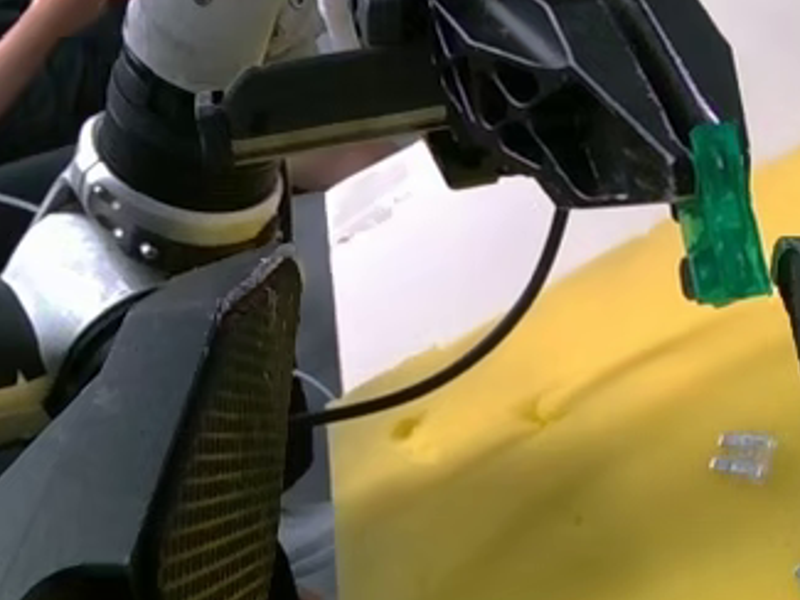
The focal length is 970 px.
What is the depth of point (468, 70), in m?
0.16
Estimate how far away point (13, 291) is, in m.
0.32
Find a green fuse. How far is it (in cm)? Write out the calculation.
Location: (724, 269)
Edge pixels: (695, 128), (731, 302)
Size in pixels = sqrt((731 - 695)**2 + (302 - 128)**2) = 178 px
True size ~ 1.9 cm
Distance = focal length * true size / size in pixels = 970 * 1.9 / 178 = 10.4 cm
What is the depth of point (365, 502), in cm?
39.4
